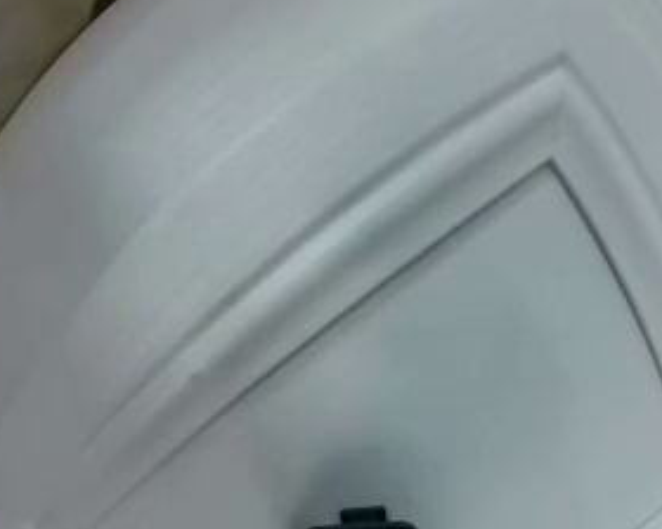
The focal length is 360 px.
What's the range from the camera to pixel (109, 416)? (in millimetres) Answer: Looks like 617 mm.
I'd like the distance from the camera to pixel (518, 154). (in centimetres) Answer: I'd estimate 53.4 cm.
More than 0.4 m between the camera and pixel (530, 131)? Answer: Yes
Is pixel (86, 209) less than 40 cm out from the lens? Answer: No
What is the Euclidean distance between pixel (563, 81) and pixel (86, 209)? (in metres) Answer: Just about 0.865 m.
